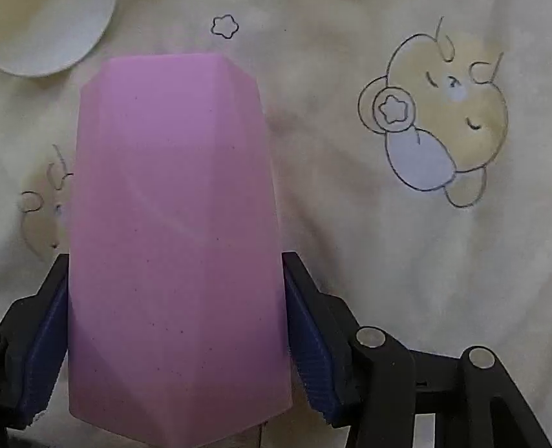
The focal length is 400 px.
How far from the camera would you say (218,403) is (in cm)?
8.6

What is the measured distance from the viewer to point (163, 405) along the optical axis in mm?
82

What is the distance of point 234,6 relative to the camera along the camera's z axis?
0.399 feet

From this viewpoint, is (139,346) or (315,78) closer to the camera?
(139,346)

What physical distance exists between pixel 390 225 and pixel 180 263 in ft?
0.214

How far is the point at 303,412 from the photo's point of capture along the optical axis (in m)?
0.137

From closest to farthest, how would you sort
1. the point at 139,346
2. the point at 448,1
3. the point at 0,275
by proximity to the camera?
the point at 139,346 < the point at 448,1 < the point at 0,275

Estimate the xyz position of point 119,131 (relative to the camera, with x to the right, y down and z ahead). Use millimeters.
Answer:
(-36, -22, 86)

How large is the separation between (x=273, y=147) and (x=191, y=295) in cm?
5.8

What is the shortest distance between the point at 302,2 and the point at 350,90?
0.033 m

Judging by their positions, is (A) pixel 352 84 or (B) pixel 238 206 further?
(A) pixel 352 84

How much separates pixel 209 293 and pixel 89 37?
0.381 feet

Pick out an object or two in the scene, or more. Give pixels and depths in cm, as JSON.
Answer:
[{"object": "cream quilt", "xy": [419, 3], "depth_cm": 10.8}, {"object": "pink faceted cup", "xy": [172, 242], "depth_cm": 8.6}]

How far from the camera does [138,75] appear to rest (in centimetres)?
8.7

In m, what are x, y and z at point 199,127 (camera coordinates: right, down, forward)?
(-0.018, -0.022, 0.089)

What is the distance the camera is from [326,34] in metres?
0.115

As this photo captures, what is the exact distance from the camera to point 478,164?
4.38 inches

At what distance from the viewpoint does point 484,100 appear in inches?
4.27
